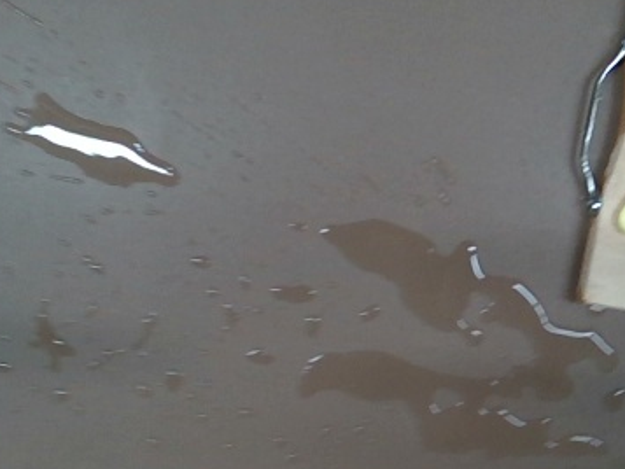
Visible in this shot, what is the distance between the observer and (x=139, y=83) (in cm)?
45.8

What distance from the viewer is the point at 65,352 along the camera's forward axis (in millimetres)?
471

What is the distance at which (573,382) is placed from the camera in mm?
457

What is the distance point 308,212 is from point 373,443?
6.61 inches

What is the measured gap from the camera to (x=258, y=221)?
460 millimetres

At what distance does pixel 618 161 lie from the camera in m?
0.44

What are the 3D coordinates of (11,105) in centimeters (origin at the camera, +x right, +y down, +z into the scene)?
(-19.2, -8.1, 46.2)

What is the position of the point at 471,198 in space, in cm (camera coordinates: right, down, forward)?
(10.7, -2.4, 45.3)

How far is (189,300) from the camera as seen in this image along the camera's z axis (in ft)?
1.53

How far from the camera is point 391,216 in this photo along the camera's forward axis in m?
0.46

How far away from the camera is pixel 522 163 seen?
17.72 inches

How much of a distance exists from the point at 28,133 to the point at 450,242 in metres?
0.28

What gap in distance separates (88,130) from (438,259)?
24.4cm

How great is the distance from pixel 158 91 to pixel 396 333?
0.22 m

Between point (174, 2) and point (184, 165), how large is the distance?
101 mm

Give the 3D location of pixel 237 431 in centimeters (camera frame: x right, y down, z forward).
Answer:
(-5.3, 13.8, 46.9)

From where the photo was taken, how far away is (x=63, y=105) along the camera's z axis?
0.46m

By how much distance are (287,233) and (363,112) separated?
9.3 cm
